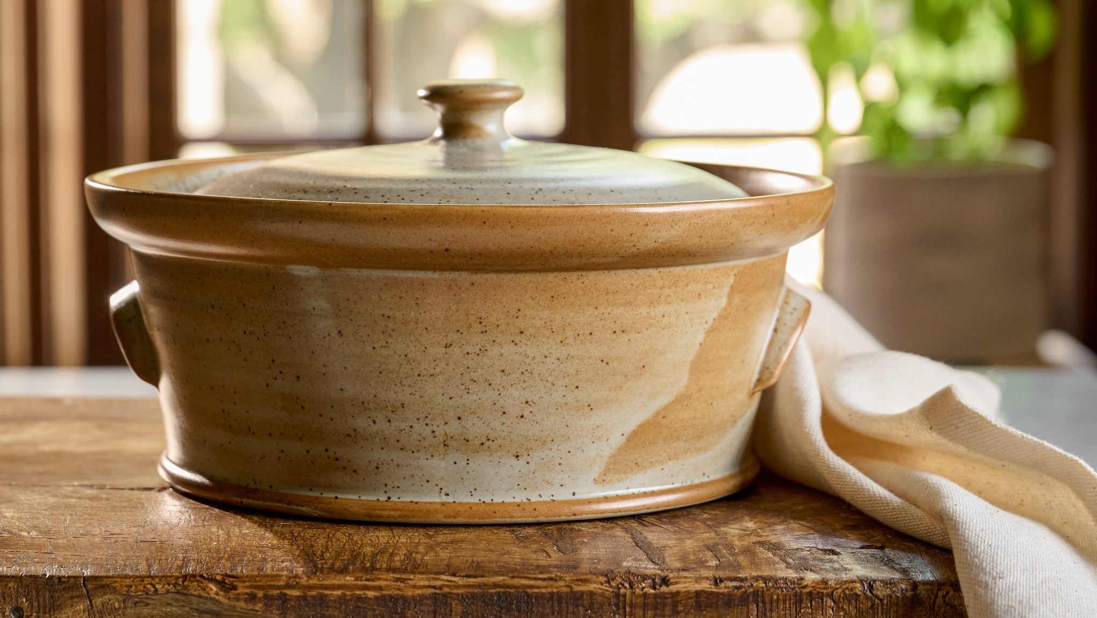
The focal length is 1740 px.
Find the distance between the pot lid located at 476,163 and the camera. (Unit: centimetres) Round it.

69 centimetres

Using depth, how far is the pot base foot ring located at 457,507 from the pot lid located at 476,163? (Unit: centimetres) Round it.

13 centimetres

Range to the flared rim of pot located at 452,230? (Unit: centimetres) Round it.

61 centimetres

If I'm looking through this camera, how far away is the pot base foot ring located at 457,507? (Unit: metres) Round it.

0.66 metres

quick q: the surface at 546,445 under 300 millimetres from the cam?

no

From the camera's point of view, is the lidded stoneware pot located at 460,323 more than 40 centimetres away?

yes

